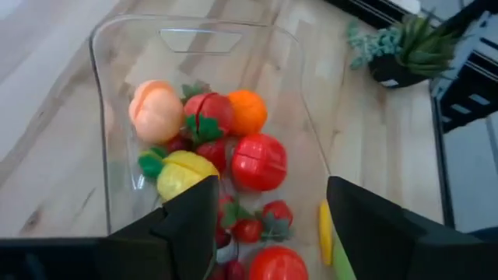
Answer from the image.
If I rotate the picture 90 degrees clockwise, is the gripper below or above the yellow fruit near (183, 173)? below
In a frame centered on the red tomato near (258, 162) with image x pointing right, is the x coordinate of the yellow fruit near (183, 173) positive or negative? negative
